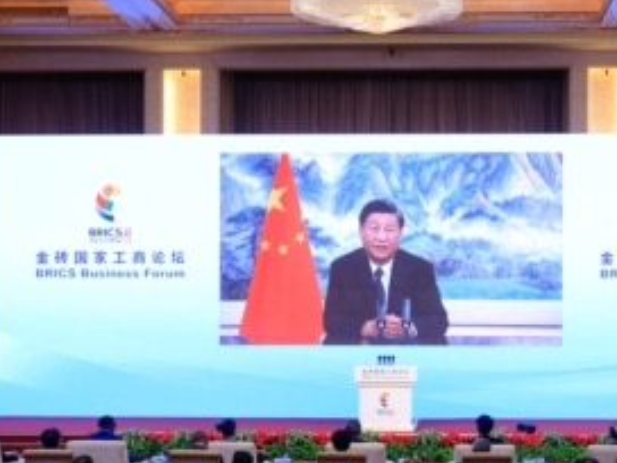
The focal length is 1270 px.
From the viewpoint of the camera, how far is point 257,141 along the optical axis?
564 inches

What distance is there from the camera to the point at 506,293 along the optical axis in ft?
45.9

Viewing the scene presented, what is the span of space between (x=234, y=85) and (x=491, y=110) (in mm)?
3283

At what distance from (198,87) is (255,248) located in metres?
2.34

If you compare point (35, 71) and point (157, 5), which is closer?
point (157, 5)

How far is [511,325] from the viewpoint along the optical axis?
13.9m

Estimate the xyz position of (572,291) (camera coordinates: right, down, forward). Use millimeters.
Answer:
(2910, 662, 13864)

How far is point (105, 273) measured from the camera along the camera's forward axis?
14459mm

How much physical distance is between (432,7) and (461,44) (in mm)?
5864

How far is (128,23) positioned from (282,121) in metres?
2.73

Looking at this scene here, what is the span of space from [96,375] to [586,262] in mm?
5629

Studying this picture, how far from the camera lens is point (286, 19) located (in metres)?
14.3

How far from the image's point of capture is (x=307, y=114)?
16.4 metres

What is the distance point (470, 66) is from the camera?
1529 cm

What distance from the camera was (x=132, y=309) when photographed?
47.4ft

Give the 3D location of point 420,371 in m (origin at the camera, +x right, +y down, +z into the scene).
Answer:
(1.24, 1.54, 14.01)

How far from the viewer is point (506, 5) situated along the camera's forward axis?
1400cm

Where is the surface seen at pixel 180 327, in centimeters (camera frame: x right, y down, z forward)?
(-143, 108, 1436)

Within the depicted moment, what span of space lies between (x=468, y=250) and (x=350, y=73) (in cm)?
338
